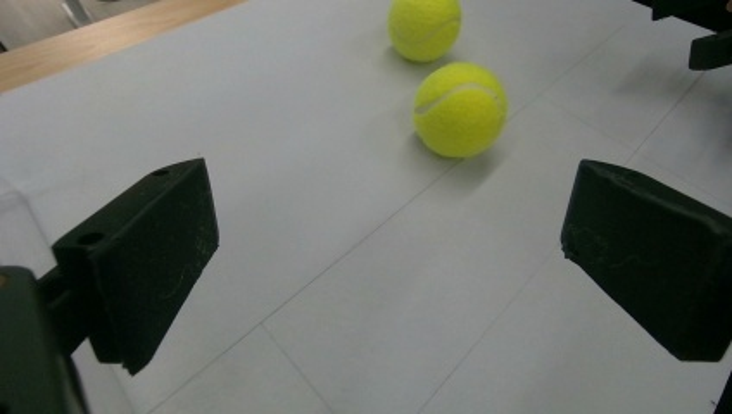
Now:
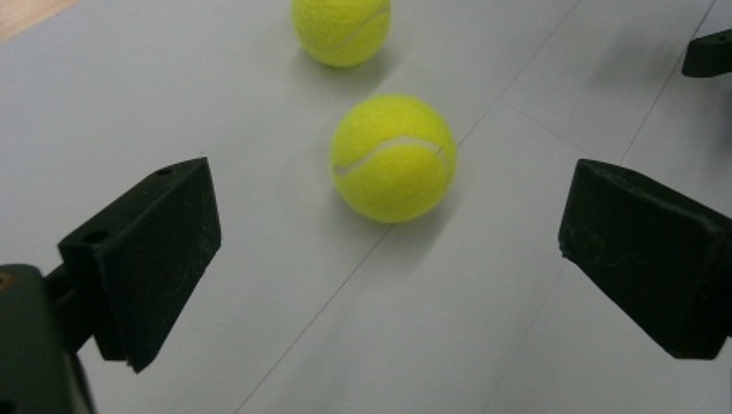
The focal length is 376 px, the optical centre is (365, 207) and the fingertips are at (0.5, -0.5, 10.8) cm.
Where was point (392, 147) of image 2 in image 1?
[463, 89]
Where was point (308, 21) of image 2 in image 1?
[401, 21]
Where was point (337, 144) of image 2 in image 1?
[420, 92]
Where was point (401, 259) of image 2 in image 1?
[458, 189]
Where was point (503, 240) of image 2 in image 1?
[539, 186]
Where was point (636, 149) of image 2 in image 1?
[652, 141]
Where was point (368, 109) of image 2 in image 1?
[447, 69]
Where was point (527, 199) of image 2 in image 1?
[559, 162]
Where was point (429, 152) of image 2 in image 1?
[489, 96]
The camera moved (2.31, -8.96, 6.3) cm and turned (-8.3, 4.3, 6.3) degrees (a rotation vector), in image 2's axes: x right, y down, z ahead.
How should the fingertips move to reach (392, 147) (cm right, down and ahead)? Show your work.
In image 1: (463, 89)
Lens distortion: small
Without the rotation = (463, 89) rotated by (8.3, -4.3, -6.3) degrees = (421, 19)
Shift in y = 19 - 147 = -128 px
Pixels from centre = 19 - 207 = -188 px
Depth = (focal length * move down - pixels from centre * move ahead) / shift = (376 * (-8.96) - (-188) * 6.3) / (-128) = (-3368.96 - (-1184.4)) / (-128) = -2184.56 / (-128) = 17.1 cm
Right of the camera = (x - centre x) * depth / focal length = (392 - 365) * 17.1 / 376 = 1.2 cm
Down from the camera = (y - centre y) * depth / focal length = (147 - 207) * 17.1 / 376 = -2.7 cm
Offset = (right, down, depth) - fingertips = (1.2, -2.7, 17.1) - (0.5, -0.5, 10.8) = (0.7, -2.2, 6.3) cm
Between the fingers? no
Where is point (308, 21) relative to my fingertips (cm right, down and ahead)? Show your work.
In image 1: (401, 21)
Lens distortion: small
Without the rotation = (401, 21) rotated by (8.3, -4.3, -6.3) degrees = (349, -54)
Shift in y = -54 - 21 = -75 px
Pixels from centre = -54 - 207 = -261 px
Depth = (focal length * move down - pixels from centre * move ahead) / shift = (376 * (-8.96) - (-261) * 6.3) / (-75) = (-3368.96 - (-1644.3)) / (-75) = -1724.66 / (-75) = 23.0 cm
Right of the camera = (x - centre x) * depth / focal length = (308 - 365) * 23.0 / 376 = -3.5 cm
Down from the camera = (y - centre y) * depth / focal length = (21 - 207) * 23.0 / 376 = -11.4 cm
Offset = (right, down, depth) - fingertips = (-3.5, -11.4, 23.0) - (0.5, -0.5, 10.8) = (-4.0, -10.9, 12.2) cm
Between the fingers? no
